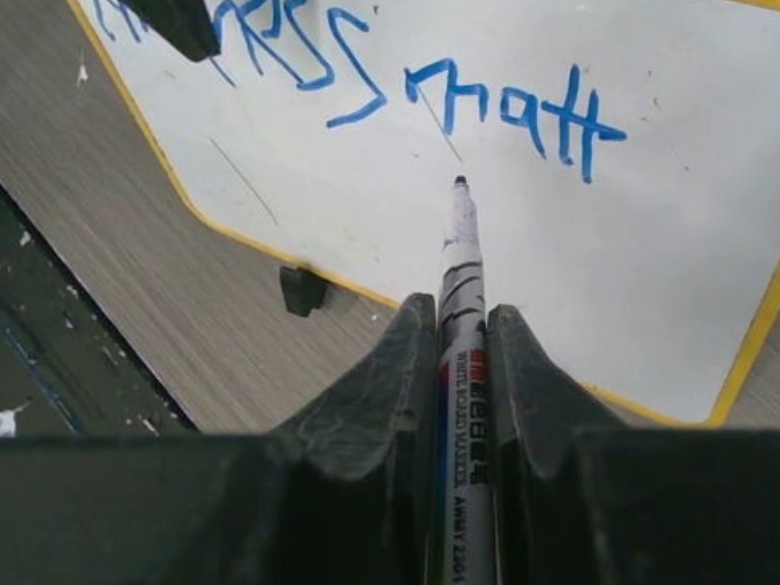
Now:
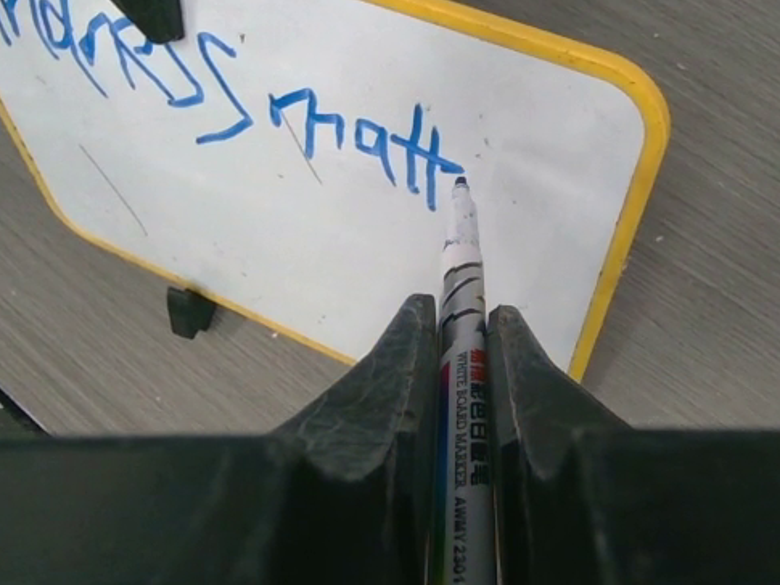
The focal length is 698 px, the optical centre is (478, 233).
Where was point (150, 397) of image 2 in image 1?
[254, 363]
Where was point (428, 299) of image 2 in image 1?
on the gripper
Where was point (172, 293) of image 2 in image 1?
[285, 271]
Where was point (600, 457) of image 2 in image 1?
on the gripper
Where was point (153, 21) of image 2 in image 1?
moved
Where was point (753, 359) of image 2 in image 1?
out of view
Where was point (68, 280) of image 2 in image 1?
[186, 242]
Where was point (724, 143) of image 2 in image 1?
out of view
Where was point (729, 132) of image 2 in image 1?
out of view
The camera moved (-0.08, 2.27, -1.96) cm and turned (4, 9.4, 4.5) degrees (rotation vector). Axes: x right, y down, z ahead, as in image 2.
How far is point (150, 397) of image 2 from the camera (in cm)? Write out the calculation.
Same point in image 1: (254, 363)
Lens distortion: small
Corrected for the turn = (254, 363) rotated by (-4, -9.4, -4.5) degrees = (128, 449)
Shift in y = 449 - 397 = 52 px
Pixels from centre = 449 - 233 = 216 px
Depth = (focal length * move down - pixels from centre * move ahead) / shift = (698 * 2.27 - 216 * (-1.96)) / 52 = (1584.46 - (-423.36)) / 52 = 2007.82 / 52 = 38.6 cm
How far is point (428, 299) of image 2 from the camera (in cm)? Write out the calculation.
Same point in image 1: it moves with the camera, so can't triangulate
Depth by eye ≈ 14.8 cm
